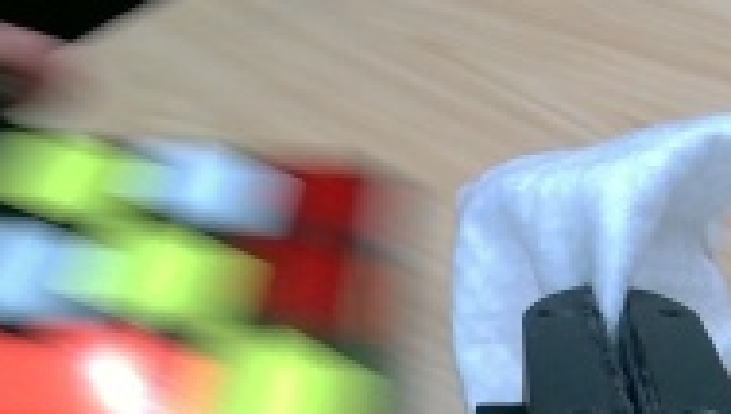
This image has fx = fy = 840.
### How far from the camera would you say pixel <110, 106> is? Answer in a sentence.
The camera is 41.9 cm from pixel <110, 106>.

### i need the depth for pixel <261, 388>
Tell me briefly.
10.8 cm from the camera.

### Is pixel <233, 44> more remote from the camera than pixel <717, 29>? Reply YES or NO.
YES

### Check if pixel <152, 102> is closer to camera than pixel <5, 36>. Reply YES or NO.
NO

